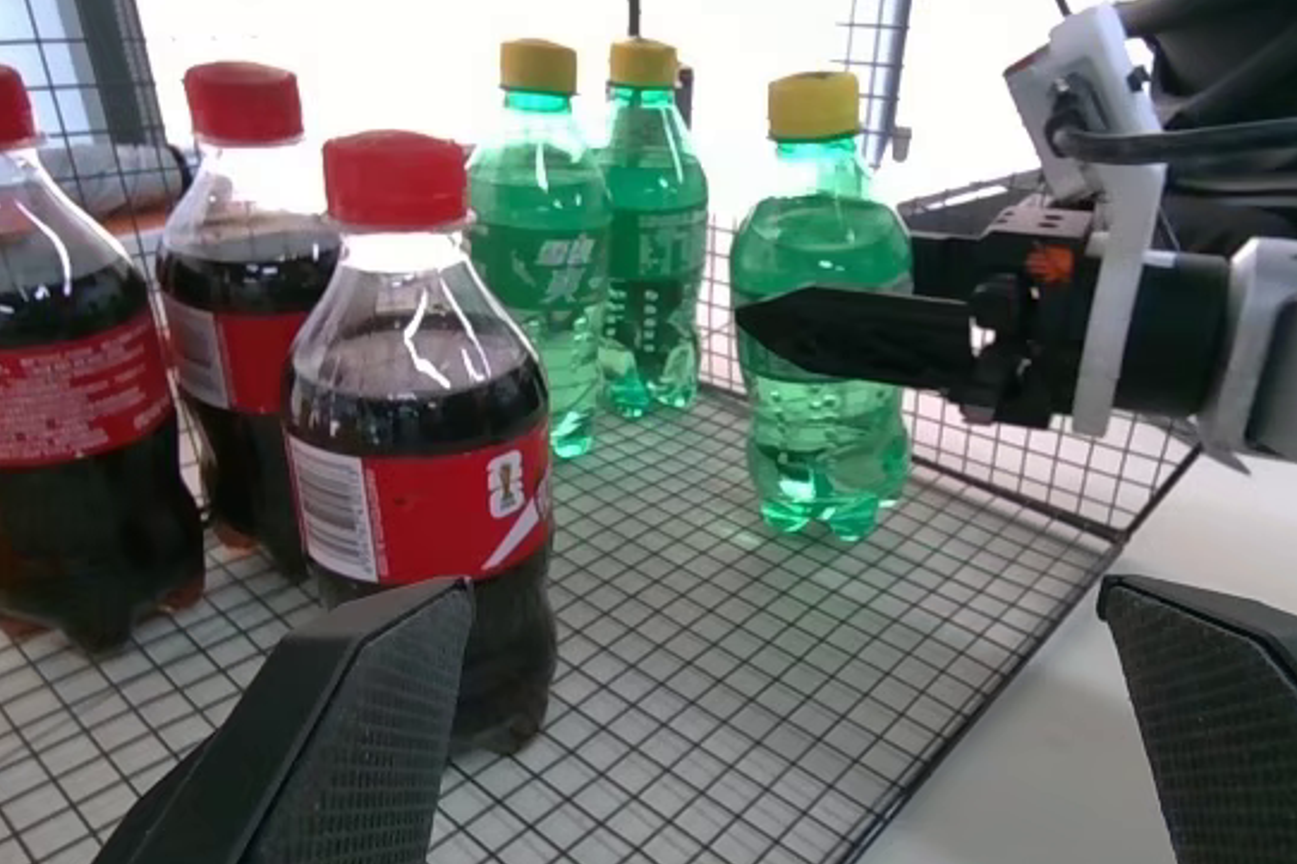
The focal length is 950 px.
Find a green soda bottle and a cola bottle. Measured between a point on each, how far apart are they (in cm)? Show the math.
Green soda bottle: pixel (649, 350), depth ≈ 43.2 cm
Cola bottle: pixel (417, 386), depth ≈ 20.4 cm
Offset across the image ≈ 6.1 cm
Depth offset = 43.2 - 20.4 = 22.8 cm
Straight-line distance = √(offset across the image² + depth offset²) = √(6.1² + 22.8²) = 23.6 cm
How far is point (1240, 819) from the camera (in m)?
0.077
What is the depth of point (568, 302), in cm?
36.5
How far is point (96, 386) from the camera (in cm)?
24.2
